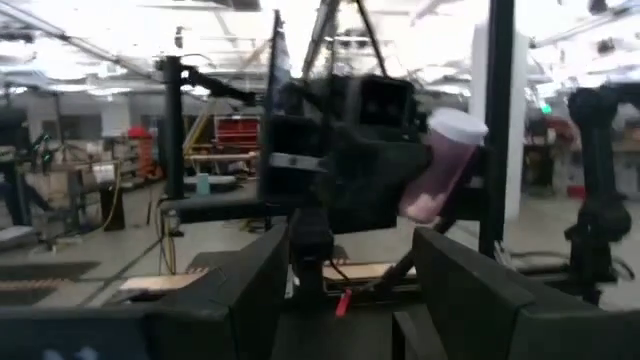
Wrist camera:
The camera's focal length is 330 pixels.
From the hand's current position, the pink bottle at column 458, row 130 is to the right.
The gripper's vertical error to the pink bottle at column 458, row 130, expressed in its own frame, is 2.5 centimeters up.
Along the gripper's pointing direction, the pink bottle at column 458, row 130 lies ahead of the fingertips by 6.2 centimeters.
